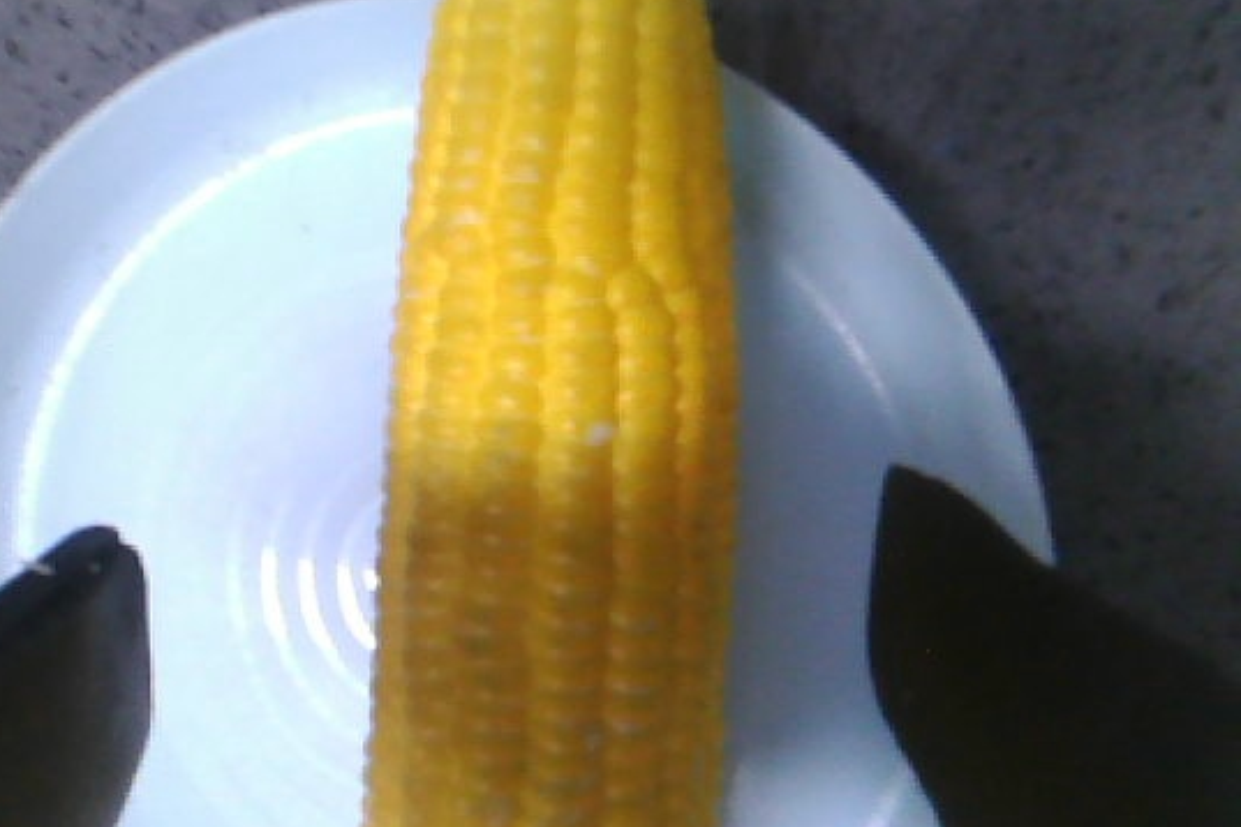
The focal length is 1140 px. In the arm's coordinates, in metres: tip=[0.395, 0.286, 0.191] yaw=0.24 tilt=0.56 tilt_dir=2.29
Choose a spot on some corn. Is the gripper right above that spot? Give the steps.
Corn: pixel (555, 553)
Spot straight below the gripper: (544, 591)
Offset right in the image ~ 0.001 m
Offset up in the image ~ 0.004 m
Image right, in the arm's axes = (cos(yaw), sin(yaw)) = (cos(0.24), sin(0.24)) = (0.971, 0.238)
Image up, in the arm's axes = (-sin(yaw), cos(yaw)) = (-0.238, 0.971)
Move = offset right * image right + offset up * image up = 0.001 * (0.971, 0.238) + 0.004 * (-0.238, 0.971) = (0.000, 0.004) m
Target = tip + move = (0.395, 0.286) + (0.000, 0.004) = (0.395, 0.290) m
Length of the move = sqrt(0.000**2 + 0.004**2) = 0.004 m
Lined up (within 0.02 m)? 0.004 < 0.02, so yes
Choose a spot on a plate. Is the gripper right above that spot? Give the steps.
Plate: pixel (155, 352)
Spot straight below the gripper: (544, 591)
Offset right in the image ~ -0.084 m
Offset up in the image ~ 0.033 m
Image right, in the arm's axes = (cos(yaw), sin(yaw)) = (cos(0.24), sin(0.24)) = (0.971, 0.238)
Image up, in the arm's axes = (-sin(yaw), cos(yaw)) = (-0.238, 0.971)
Move = offset right * image right + offset up * image up = -0.084 * (0.971, 0.238) + 0.033 * (-0.238, 0.971) = (-0.089, 0.012) m
Target = tip + move = (0.395, 0.286) + (-0.089, 0.012) = (0.306, 0.298) m
Length of the move = sqrt((-0.089)**2 + 0.012**2) = 0.090 m
Lined up (within 0.02 m)? 0.090 >= 0.02, so no
